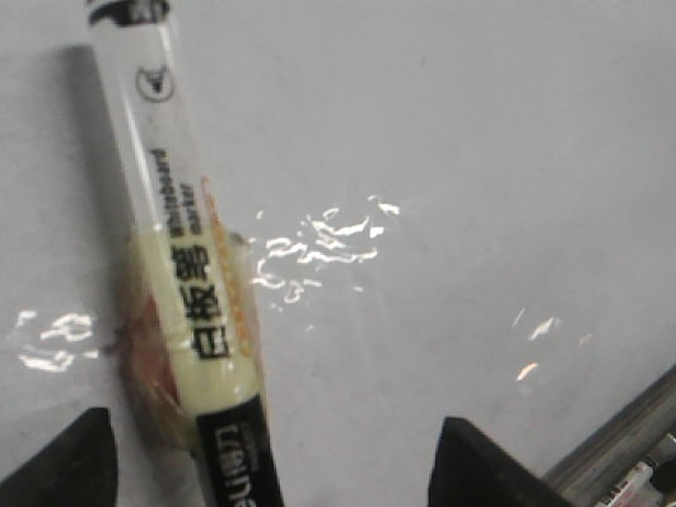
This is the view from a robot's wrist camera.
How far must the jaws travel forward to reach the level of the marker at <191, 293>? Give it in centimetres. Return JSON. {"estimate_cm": 1.0}
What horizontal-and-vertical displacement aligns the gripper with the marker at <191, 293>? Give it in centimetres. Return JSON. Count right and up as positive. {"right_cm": -1.5, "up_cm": 2.9}
